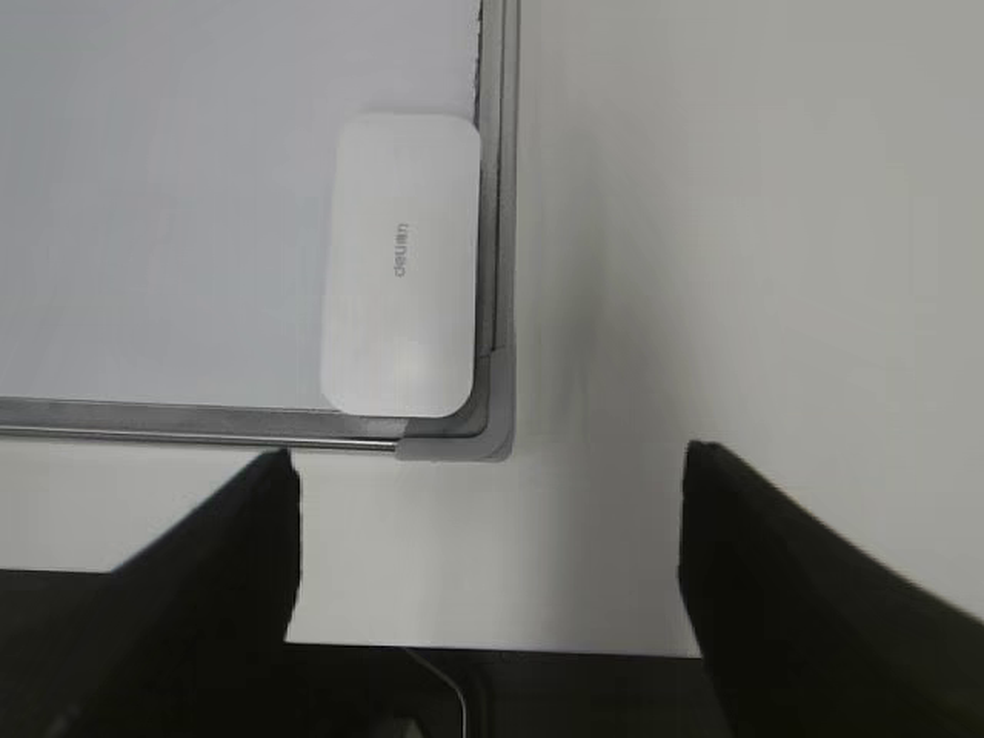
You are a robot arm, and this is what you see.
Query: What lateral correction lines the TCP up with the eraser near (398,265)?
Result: 3.3 centimeters left, approximately.
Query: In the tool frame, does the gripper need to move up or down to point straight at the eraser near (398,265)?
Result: Move the gripper down.
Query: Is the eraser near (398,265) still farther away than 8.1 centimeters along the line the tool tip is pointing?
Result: Yes
